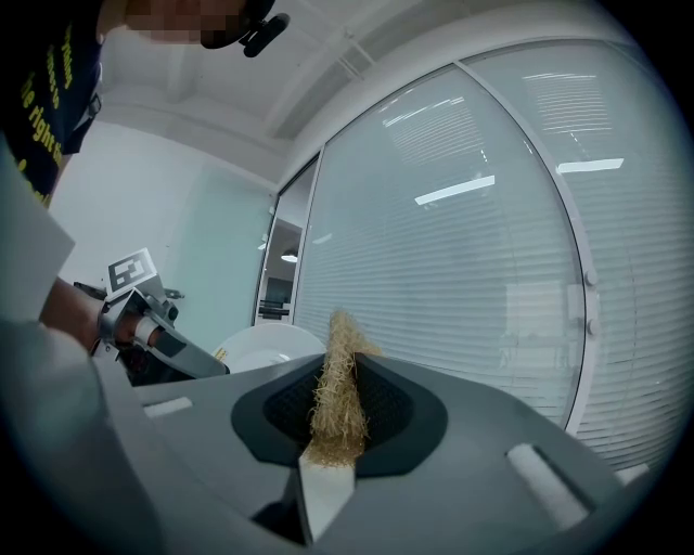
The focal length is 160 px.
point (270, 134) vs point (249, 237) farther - Point (270, 134).
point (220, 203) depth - 1.3 meters.
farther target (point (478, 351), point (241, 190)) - Point (241, 190).
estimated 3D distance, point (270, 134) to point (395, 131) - 2.2 meters.
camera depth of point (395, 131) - 0.6 meters.
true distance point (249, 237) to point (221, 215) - 0.4 meters.
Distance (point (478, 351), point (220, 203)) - 2.0 meters.
